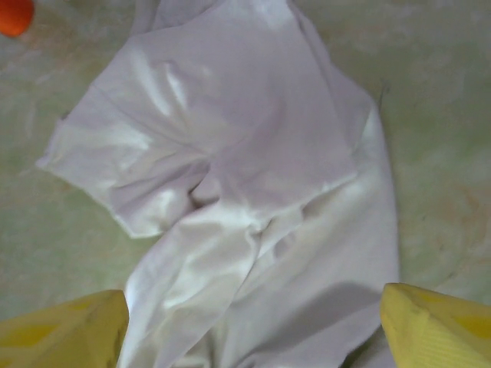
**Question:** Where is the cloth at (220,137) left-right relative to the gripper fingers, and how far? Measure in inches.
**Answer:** 1.0 inches to the left or so.

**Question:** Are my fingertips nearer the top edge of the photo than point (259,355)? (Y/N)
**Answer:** Y.

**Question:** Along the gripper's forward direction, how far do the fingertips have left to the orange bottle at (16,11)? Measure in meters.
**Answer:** 0.294 meters.

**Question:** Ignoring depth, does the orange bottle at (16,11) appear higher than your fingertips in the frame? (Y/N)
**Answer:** Y.

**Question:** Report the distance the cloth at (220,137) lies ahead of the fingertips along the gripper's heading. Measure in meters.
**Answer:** Roughly 0.179 meters ahead of the tips.

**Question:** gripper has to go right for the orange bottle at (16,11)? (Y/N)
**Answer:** N

